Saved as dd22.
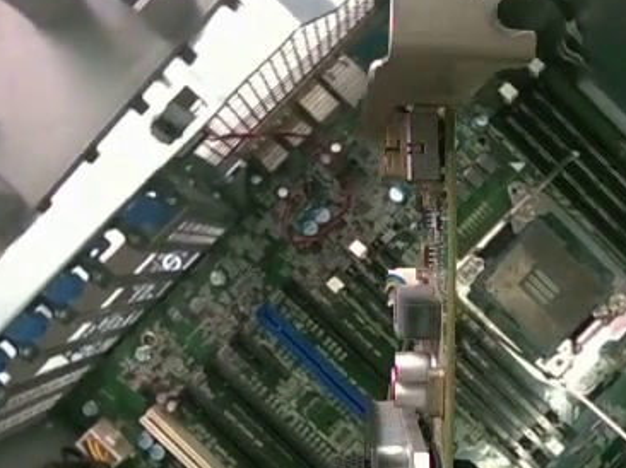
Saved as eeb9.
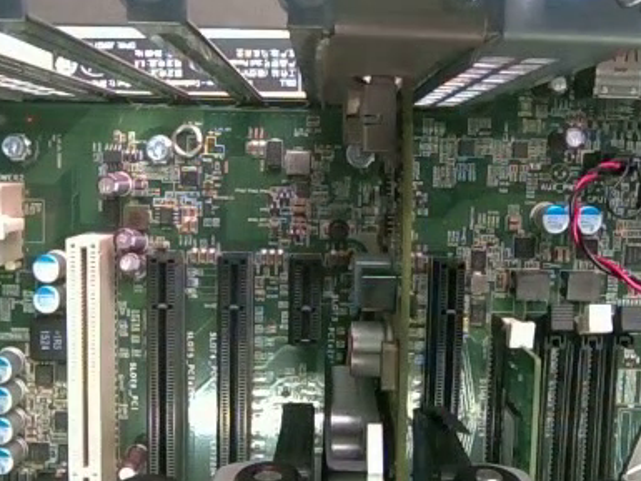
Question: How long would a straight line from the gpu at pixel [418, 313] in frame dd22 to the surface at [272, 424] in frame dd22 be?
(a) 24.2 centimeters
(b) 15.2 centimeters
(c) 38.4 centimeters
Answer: a

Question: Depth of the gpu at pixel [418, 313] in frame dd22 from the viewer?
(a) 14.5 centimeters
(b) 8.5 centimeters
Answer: a

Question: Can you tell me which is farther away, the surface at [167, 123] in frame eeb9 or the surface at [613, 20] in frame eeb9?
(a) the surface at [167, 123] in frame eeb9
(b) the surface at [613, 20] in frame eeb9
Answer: a

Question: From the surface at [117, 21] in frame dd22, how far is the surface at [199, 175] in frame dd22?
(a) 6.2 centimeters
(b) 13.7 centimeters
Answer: b

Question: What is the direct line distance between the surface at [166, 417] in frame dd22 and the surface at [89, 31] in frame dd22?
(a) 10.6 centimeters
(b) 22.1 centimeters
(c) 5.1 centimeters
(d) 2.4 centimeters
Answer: b

